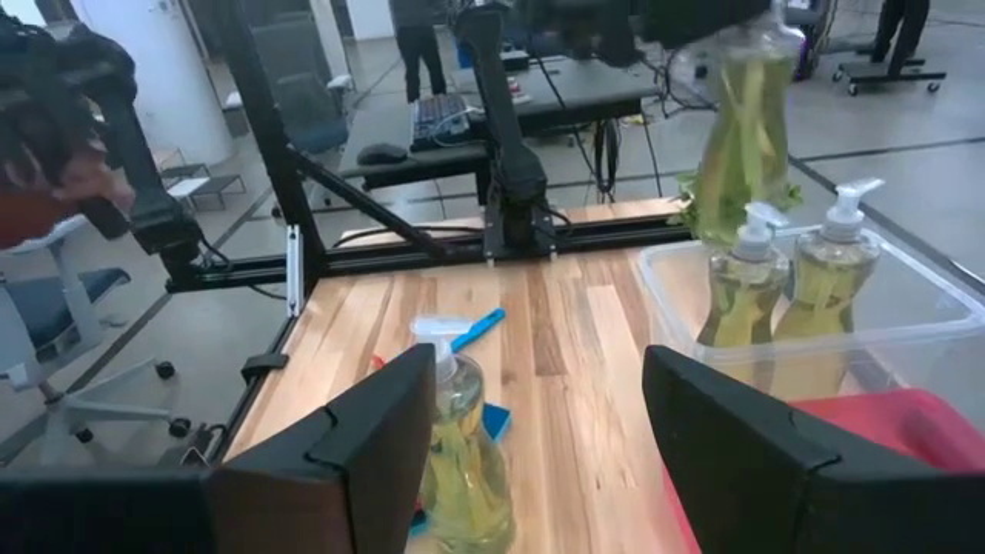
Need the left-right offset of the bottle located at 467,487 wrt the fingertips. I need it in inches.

1.2 in left.

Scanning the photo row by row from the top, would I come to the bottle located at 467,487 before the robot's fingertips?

No.

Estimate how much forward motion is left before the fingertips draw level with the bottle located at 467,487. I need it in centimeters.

19.0 cm.

